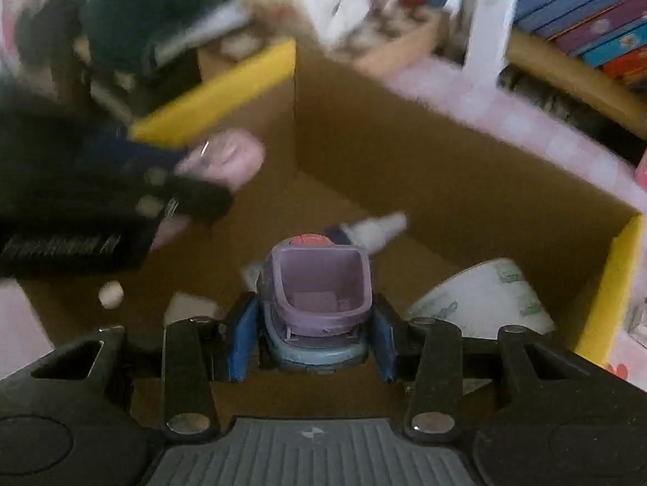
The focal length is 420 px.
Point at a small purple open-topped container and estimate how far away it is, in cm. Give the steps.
Pixel: (322, 286)
Edges: (274, 291), (371, 287)
Span in the image = √((371 - 274)² + (291 - 287)²) = 97 px
Physical span ≈ 3.0 cm
Distance from the camera = focal length · physical span / span in the image = 420 · 3.0 / 97 = 13.0 cm
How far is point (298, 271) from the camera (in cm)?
13.8
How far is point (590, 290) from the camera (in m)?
0.176
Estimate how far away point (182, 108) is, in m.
0.216
